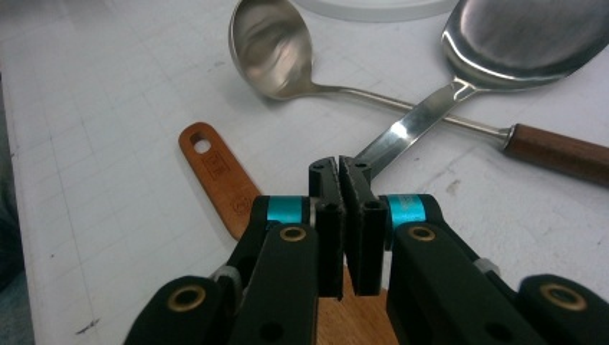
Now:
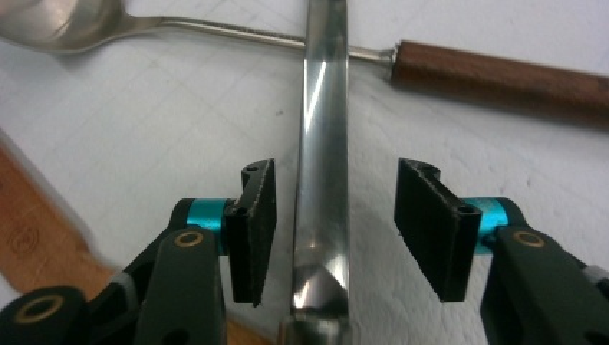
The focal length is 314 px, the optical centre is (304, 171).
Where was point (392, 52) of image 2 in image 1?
[510, 130]
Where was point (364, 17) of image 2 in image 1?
[483, 107]
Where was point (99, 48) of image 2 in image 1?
[291, 99]
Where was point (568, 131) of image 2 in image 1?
out of view
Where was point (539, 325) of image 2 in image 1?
on the gripper
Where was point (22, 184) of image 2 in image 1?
[241, 171]
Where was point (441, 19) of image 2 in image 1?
[545, 115]
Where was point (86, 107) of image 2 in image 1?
[279, 133]
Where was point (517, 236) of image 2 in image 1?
on the gripper
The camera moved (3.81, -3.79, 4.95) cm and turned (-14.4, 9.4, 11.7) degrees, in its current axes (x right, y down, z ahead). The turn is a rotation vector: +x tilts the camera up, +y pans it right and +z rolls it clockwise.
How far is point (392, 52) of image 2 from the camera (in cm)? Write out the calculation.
Match in image 1: (510, 130)
Lens distortion: small
Without the rotation = (510, 130) rotated by (14.4, -9.4, -11.7) degrees = (436, 16)
Disparity in x = 436 - 392 = 44 px
Pixels from centre = 436 - 304 = 132 px
Depth = (focal length · move right - pixels from centre · move ahead) / disparity = (314 · 3.81 - 132 · 4.95) / 44 = (1196.34 - 653.4) / 44 = 542.94 / 44 = 12.3 cm
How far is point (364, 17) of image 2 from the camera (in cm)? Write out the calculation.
Match in image 1: (483, 107)
Lens distortion: small
Without the rotation = (483, 107) rotated by (14.4, -9.4, -11.7) degrees = (409, -5)
Disparity in x = 409 - 364 = 45 px
Pixels from centre = 409 - 304 = 105 px
Depth = (focal length · move right - pixels from centre · move ahead) / disparity = (314 · 3.81 - 105 · 4.95) / 45 = (1196.34 - 519.75) / 45 = 676.59 / 45 = 15.0 cm
